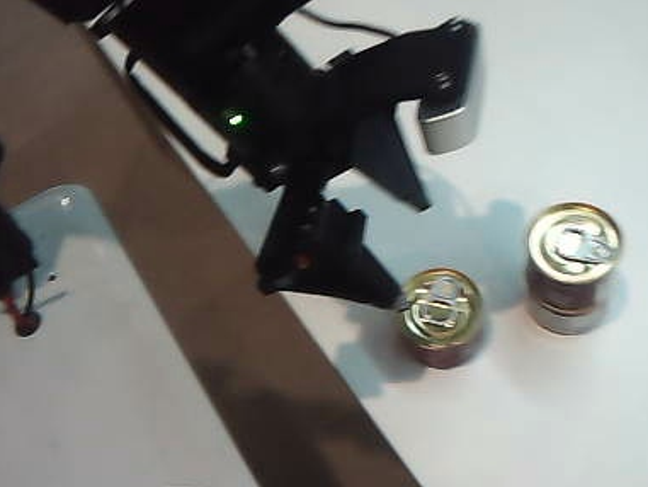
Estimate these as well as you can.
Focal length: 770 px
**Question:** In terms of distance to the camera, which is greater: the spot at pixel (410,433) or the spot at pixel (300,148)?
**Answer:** The spot at pixel (410,433), by depth.

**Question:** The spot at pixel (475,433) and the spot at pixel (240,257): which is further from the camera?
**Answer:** The spot at pixel (240,257) lies farther out.

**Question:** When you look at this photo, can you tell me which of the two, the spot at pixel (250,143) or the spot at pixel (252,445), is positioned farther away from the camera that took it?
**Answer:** It's the spot at pixel (252,445).

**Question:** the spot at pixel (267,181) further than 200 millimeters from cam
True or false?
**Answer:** true

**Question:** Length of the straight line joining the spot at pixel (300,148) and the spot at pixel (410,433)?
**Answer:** Just about 200 millimeters.

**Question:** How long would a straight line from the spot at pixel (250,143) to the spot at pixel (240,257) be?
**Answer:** It comes to 202 millimeters.

